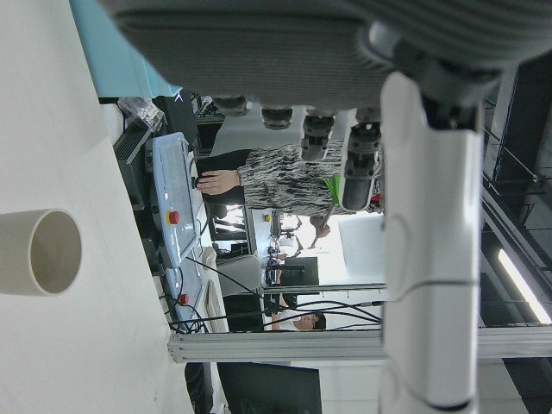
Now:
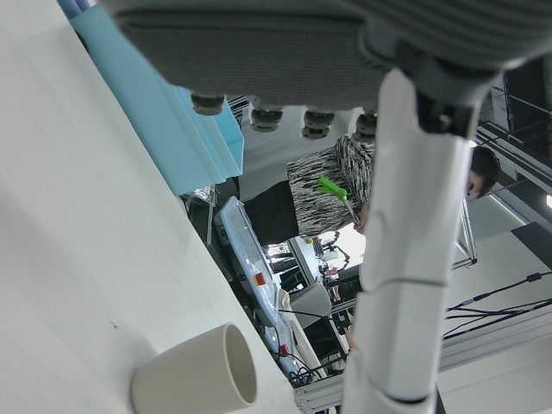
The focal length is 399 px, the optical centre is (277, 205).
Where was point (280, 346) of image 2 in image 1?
[181, 294]
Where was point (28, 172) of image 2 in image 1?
out of view
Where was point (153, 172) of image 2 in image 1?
[75, 59]
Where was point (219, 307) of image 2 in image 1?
[107, 222]
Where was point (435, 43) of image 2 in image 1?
on the gripper
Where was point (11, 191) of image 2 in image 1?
out of view
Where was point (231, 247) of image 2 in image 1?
[153, 176]
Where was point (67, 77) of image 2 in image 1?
out of view
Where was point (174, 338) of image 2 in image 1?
hidden
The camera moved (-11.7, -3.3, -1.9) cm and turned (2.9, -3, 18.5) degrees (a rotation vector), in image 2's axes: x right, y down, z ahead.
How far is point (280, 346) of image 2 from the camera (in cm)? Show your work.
Same point in image 1: (181, 294)
Lens distortion: small
With the camera's turn undone = (181, 294) rotated by (-2.9, 3, -18.5) degrees = (238, 337)
Disparity in x = 238 - 280 = -42 px
Pixels from centre = 238 - 277 = -39 px
Depth = (focal length * move right - pixels from centre * move ahead) / disparity = (399 * (-11.7) - (-39) * (-1.9)) / (-42) = (-4668.3 - 74.1) / (-42) = -4742.4 / (-42) = 112.9 cm
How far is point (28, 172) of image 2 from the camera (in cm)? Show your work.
Same point in image 1: out of view, so can't triangulate
Depth by eye ~ 36.1 cm
